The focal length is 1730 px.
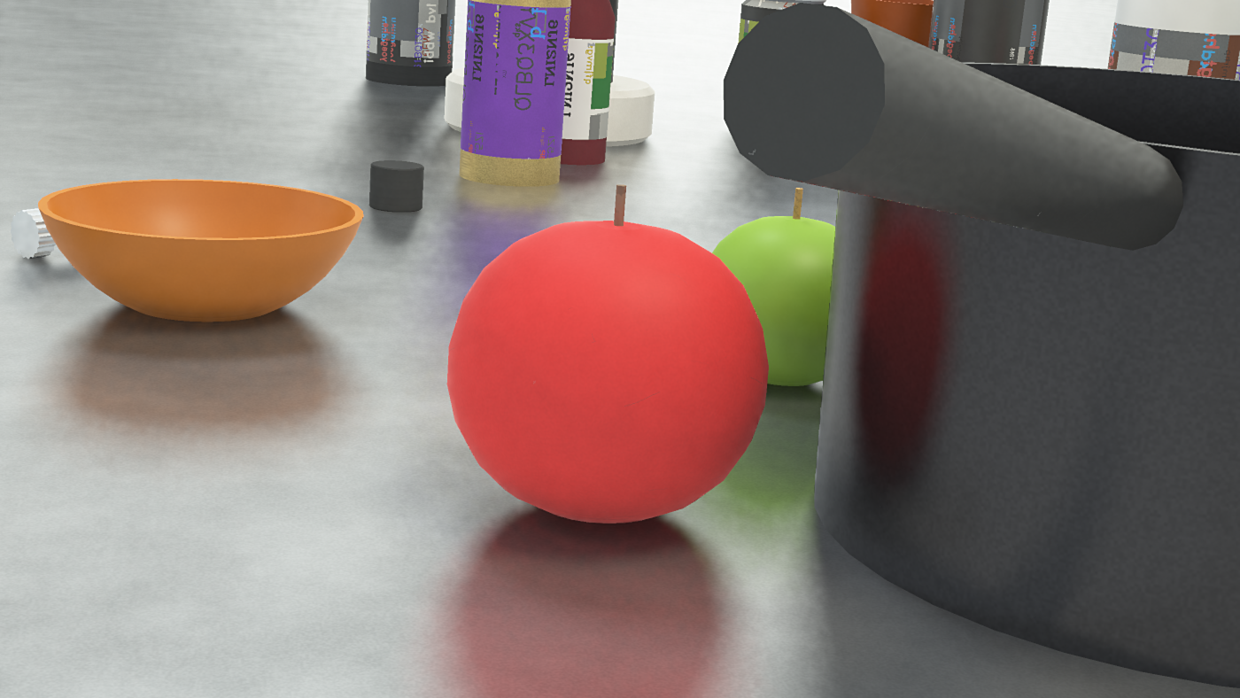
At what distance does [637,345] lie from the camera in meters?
0.405

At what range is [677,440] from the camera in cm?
41.1

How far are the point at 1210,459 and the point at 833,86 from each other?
19.1cm

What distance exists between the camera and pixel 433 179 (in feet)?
3.050

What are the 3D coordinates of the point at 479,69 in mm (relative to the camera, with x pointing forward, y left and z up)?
(917, 74, 148)

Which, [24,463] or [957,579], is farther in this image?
[24,463]

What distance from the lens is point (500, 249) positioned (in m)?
0.766

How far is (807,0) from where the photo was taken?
3.992 ft

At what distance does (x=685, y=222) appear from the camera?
86.1 cm

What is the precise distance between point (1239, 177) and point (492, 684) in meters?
0.182

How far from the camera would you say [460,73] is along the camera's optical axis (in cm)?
112.4

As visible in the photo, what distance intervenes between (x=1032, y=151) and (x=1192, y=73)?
555 mm

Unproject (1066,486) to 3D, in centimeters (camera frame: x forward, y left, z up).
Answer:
(37.9, -9.8, -3.0)

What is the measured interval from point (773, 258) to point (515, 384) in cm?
16.8

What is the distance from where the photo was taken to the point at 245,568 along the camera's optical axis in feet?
1.310

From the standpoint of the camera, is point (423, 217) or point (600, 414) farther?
point (423, 217)

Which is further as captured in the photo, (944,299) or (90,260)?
(90,260)

